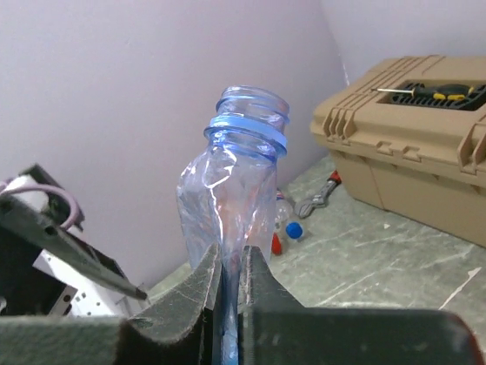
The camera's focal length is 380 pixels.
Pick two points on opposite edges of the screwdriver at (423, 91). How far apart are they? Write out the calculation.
Real span ≈ 13.5 cm
Edge pixels: (383, 91), (471, 91)
Apparent span = 471 − 383 = 88 px
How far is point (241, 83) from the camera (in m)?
0.850
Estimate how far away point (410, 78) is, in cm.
61.6
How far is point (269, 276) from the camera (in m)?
0.108
